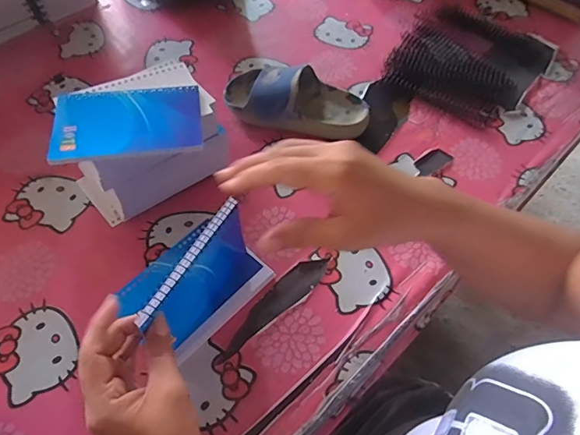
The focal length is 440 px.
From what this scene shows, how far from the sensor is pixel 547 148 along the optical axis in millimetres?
561

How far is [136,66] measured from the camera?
2.005 feet

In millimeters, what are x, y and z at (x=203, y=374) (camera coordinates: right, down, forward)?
(-77, 138, 377)

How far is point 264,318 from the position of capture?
1.380 ft

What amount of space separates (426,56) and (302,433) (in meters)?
0.523

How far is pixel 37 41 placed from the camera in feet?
2.028

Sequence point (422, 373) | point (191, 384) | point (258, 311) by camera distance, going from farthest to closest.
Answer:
point (422, 373) > point (258, 311) > point (191, 384)

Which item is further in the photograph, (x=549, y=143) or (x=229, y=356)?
(x=549, y=143)

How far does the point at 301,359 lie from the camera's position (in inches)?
15.53

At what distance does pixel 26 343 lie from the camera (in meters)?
0.382

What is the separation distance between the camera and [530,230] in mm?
364

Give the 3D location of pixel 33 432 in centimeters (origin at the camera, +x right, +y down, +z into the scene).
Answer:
(-20.9, 17.6, 34.3)

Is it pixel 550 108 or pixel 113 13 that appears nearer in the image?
pixel 550 108

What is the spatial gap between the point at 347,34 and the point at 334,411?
533 mm

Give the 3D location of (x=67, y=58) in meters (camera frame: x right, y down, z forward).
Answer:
(-0.311, -0.221, 0.605)

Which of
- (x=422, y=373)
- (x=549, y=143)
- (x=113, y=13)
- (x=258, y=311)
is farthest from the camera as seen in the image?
(x=422, y=373)

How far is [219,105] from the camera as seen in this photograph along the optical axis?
0.564 m

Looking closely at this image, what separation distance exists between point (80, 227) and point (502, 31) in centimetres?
63.8

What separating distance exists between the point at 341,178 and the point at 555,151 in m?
0.406

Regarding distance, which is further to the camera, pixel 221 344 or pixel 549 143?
pixel 549 143

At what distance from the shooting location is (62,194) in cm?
47.7

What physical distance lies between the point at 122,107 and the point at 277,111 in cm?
19.4

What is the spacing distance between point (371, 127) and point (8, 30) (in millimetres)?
525
